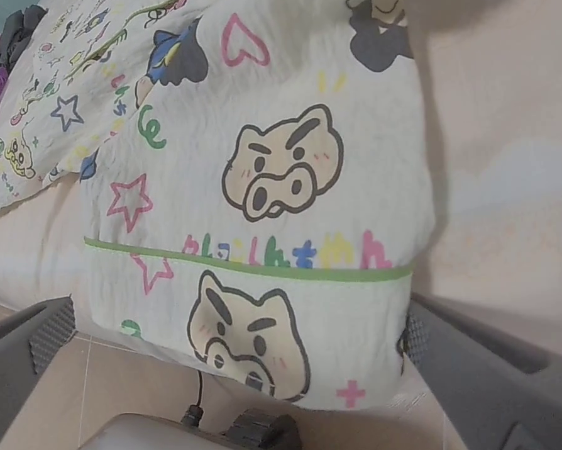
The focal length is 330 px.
Give me the range from the camera to the spot at (x=505, y=60). Measure in millimetres.
80 mm
What's the distance from my viewpoint to the spot at (x=388, y=322)? Measure in millimetres.
90 mm
What's the camera's distance to the spot at (x=446, y=286)? Measure in millimetres.
87 mm
depth from camera for the spot at (x=269, y=144)
Measure in millimetres.
112 mm
Estimate how far from the lens the spot at (x=367, y=206) is. Measure in millimetres.
93 mm
